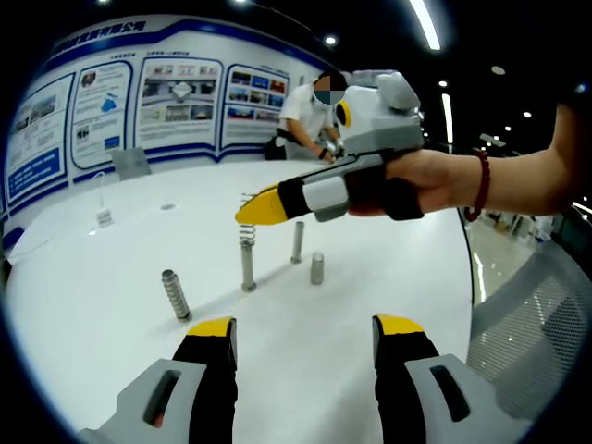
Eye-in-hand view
Depth of the surface at (371, 311) from the viewer? A rough figure will do. Reply in plain English. The range from the camera to the surface at (371, 311) is 8 inches.
Does the camera see the surface at (450, 284) at a greater distance than the surface at (365, 129)? (yes/no) yes
Would you say the surface at (264, 320) sits under 3 inches away from the camera? (yes/no) no
